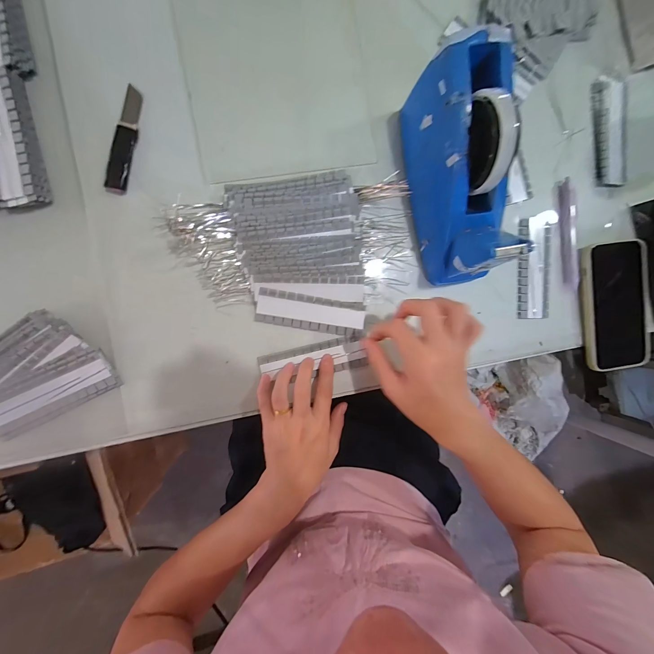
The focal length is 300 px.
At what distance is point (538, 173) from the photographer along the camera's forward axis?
36.9 centimetres

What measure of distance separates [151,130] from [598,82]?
1.785 feet

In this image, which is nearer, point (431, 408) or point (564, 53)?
point (431, 408)

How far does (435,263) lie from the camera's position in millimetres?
339

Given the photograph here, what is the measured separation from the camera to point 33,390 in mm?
300

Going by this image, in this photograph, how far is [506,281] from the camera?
37.3 centimetres

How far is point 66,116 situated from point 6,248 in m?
0.157

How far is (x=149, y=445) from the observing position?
821 millimetres

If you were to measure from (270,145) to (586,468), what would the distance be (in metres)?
1.822

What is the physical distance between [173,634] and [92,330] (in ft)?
1.080

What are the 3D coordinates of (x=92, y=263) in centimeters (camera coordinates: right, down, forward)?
(-26.1, -7.1, 32.8)

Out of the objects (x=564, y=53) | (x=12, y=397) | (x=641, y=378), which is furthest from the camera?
(x=641, y=378)

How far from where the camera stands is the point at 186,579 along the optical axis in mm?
310

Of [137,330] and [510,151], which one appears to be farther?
[137,330]

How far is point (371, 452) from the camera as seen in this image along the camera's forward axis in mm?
449

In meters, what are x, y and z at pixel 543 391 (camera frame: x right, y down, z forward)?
(0.596, 0.179, 0.812)

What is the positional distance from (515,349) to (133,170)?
49.8 cm

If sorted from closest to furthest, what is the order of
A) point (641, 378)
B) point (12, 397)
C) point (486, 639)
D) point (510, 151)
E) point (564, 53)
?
point (486, 639) → point (510, 151) → point (12, 397) → point (564, 53) → point (641, 378)

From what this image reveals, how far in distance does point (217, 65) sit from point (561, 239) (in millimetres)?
460

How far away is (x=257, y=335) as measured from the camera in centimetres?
34.3

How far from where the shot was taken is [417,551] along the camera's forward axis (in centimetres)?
28.9

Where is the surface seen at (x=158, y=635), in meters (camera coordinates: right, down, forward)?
(-0.170, 0.312, 0.298)

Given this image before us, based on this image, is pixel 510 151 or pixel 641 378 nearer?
pixel 510 151
